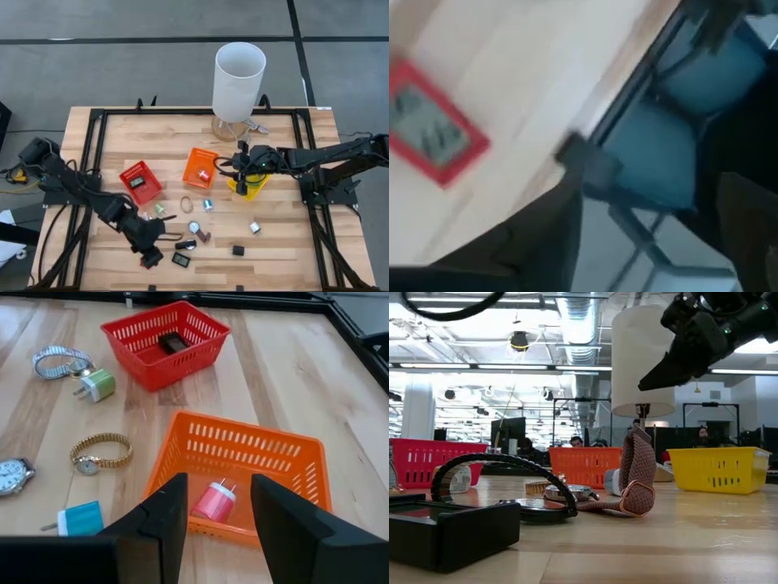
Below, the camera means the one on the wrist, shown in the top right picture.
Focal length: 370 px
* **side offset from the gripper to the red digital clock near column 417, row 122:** left by 10.8 centimetres
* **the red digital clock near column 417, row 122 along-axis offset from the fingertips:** 7.0 centimetres
